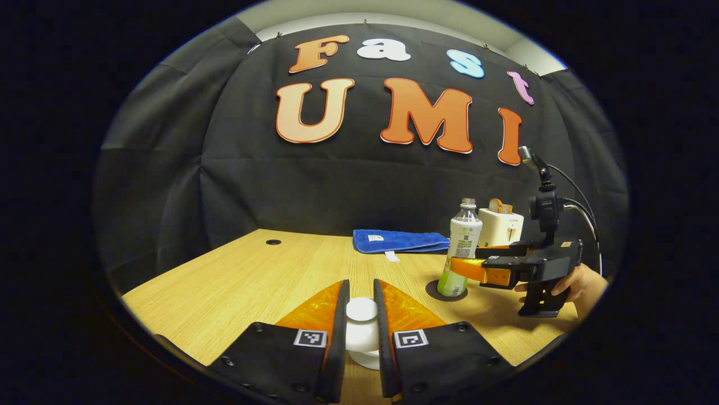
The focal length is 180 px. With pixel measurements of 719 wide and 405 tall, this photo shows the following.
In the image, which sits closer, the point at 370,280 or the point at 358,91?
the point at 370,280

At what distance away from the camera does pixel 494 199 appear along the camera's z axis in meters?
0.56

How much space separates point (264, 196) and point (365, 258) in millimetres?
493

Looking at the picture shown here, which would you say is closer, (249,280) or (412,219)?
(249,280)

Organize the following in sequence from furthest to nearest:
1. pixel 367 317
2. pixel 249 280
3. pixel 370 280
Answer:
pixel 370 280 > pixel 249 280 > pixel 367 317

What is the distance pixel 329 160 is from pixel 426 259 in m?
0.53

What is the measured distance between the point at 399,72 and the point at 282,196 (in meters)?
0.77

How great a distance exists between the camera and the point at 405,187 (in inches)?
25.88

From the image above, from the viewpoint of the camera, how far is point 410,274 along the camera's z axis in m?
0.43

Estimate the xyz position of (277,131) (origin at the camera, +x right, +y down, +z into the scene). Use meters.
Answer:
(-0.337, -0.343, 0.615)

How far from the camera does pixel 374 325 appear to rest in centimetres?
8.7

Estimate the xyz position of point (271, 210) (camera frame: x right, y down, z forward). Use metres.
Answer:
(-0.377, 0.020, 0.697)

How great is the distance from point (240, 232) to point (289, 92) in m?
0.72

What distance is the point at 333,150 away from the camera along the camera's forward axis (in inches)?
25.25

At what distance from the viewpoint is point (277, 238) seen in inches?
24.91

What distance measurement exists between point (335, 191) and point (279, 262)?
1.193 feet

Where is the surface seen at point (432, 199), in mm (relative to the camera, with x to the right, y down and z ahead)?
(277, -29, 657)

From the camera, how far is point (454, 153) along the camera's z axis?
0.60 meters

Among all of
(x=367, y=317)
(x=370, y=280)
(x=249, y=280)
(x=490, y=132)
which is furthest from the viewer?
(x=490, y=132)

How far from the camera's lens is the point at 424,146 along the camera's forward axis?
611 millimetres

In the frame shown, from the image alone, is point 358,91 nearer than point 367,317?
No

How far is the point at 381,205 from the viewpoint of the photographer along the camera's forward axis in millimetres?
682

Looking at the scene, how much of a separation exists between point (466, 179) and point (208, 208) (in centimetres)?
107.9
